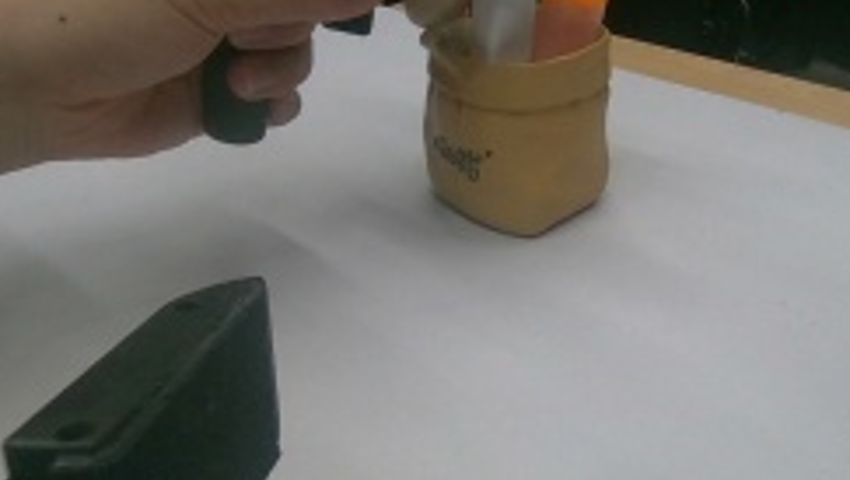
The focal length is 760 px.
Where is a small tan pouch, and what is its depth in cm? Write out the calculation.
Position in the image: (515, 113)
Edge pixels: (425, 125), (604, 131)
Span in the image = sqrt((604 - 425)^2 + (131 - 125)^2) = 179 px
Physical span: about 7.6 cm
Distance from the camera = focal length * physical span / span in the image = 760 * 7.6 / 179 = 32.3 cm
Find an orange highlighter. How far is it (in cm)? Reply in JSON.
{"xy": [571, 5], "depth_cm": 29.1}
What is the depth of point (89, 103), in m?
0.248
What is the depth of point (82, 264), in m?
0.325
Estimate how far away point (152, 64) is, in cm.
24.0
